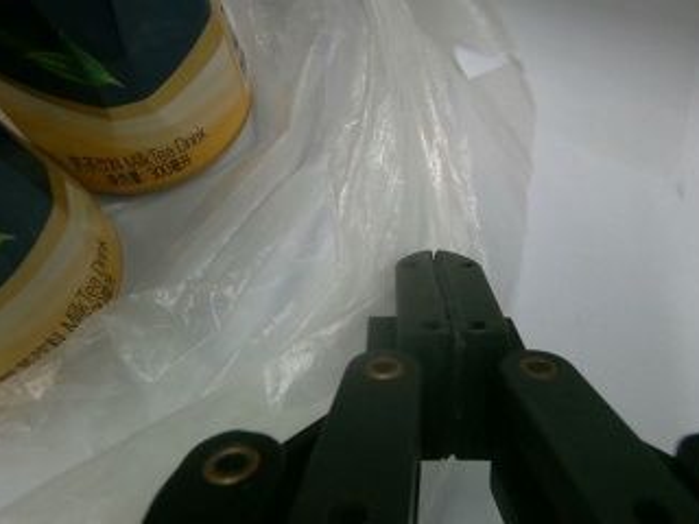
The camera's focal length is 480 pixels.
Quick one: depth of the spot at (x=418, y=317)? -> 7.8 centimetres.
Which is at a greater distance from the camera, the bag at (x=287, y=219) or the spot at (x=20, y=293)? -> The bag at (x=287, y=219).
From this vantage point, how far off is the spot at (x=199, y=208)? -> 12.5 centimetres.
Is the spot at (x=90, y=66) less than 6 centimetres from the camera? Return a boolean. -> False
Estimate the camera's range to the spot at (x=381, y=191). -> 11.6 centimetres.
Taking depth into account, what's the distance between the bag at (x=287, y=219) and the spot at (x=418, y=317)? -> 5.2 centimetres.
